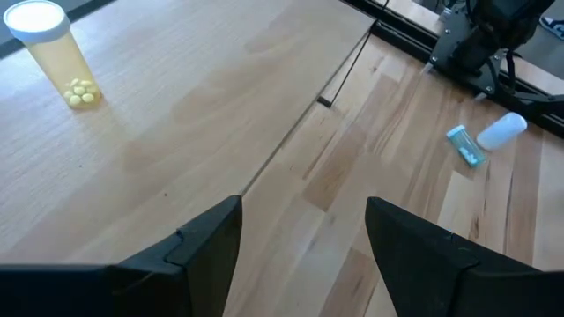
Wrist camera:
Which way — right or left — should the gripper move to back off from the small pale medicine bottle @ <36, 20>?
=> Right
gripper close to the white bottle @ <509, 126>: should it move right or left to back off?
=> Left
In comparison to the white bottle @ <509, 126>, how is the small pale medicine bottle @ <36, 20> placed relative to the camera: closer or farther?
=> Closer
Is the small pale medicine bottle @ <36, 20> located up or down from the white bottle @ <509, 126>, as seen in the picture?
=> Up
